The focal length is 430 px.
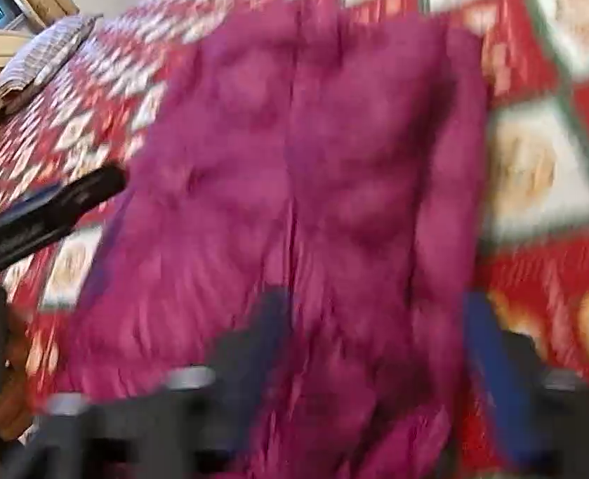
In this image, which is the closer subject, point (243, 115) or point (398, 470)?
point (398, 470)

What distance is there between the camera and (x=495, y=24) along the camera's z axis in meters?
0.28

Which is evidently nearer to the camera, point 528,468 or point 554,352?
point 528,468

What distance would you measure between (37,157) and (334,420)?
833mm

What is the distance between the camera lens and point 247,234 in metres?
0.18

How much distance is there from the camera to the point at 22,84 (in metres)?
1.30

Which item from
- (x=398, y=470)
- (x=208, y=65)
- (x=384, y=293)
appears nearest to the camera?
(x=398, y=470)

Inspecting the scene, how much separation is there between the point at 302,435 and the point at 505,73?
24.3 cm

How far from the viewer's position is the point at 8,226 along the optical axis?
168 millimetres

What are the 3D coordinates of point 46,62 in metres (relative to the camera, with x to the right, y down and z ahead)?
(-1.012, -0.641, 1.392)

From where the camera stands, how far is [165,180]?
23.0cm

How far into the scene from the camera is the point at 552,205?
17.6cm

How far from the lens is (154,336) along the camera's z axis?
0.17 m

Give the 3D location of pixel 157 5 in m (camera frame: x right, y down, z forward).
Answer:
(-0.434, -0.663, 1.096)

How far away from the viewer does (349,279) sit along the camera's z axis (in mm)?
155

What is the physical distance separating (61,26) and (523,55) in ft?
6.28

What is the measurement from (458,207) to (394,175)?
30 millimetres
